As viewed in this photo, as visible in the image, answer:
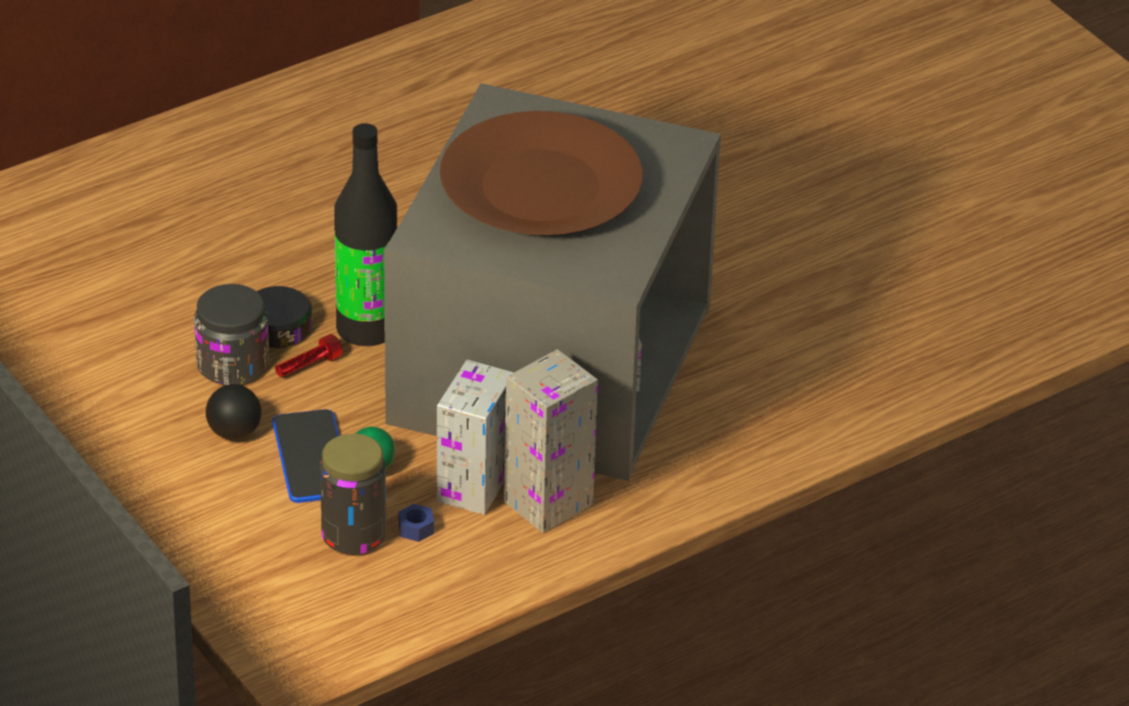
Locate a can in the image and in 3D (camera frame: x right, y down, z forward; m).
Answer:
(287, 315), at (-0.338, -0.046, 4.801)

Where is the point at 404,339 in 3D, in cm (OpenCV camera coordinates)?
(-18.7, -1.6, 461.0)

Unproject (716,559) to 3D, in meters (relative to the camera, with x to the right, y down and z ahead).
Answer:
(0.222, 0.301, 5.747)

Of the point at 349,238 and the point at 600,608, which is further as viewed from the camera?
the point at 600,608

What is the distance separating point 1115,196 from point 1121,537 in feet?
2.863

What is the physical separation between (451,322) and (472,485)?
0.626 feet

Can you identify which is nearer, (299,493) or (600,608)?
(299,493)

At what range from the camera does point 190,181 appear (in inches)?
199.08

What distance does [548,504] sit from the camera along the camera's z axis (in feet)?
14.898

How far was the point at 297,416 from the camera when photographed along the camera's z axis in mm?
4700

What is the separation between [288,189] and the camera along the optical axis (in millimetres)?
5049

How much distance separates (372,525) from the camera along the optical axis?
4.504m

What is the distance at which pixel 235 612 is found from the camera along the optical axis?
445.4 centimetres

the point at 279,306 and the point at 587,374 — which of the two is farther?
the point at 279,306

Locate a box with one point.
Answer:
[549, 440]

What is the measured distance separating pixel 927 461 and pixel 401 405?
1.450 m

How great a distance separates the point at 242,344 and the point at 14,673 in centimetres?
47.4

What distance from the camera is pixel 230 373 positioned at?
4.733 m

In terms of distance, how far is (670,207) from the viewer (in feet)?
15.112
